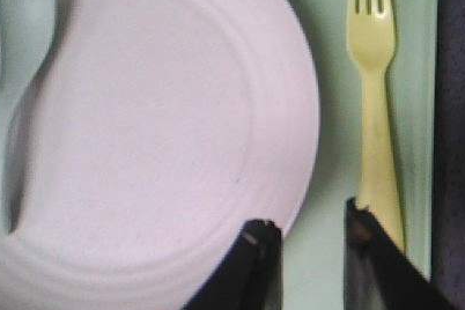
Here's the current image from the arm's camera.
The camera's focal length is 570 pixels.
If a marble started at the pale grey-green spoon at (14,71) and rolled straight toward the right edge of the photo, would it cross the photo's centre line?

yes

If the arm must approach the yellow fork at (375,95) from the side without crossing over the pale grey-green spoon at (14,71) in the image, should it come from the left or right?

right

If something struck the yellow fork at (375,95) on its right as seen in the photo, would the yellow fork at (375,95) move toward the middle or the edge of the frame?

the middle

